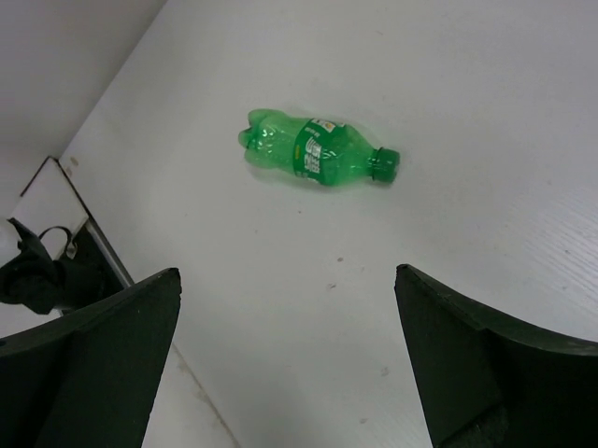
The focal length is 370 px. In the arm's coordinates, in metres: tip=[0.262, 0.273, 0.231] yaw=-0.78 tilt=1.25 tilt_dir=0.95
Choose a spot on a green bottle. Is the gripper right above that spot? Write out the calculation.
Green bottle: pixel (324, 151)
Spot straight below the gripper: (399, 316)
Error right in the picture ≈ -0.040 m
Error up in the picture ≈ 0.141 m
Picture right, in the arm's axes = (cos(yaw), sin(yaw)) = (cos(-0.78), sin(-0.78)) = (0.711, -0.703)
Picture up, in the arm's axes = (-sin(yaw), cos(yaw)) = (0.703, 0.711)
Move = error right × picture right + error up × picture up = -0.040 × (0.711, -0.703) + 0.141 × (0.703, 0.711) = (0.071, 0.128) m
Goal = tip + move = (0.262, 0.273) + (0.071, 0.128) = (0.333, 0.401) m
Length of the move = √(0.071² + 0.128²) = 0.146 m
Lined up (within 0.02 m)? 0.146 ≥ 0.02, so no
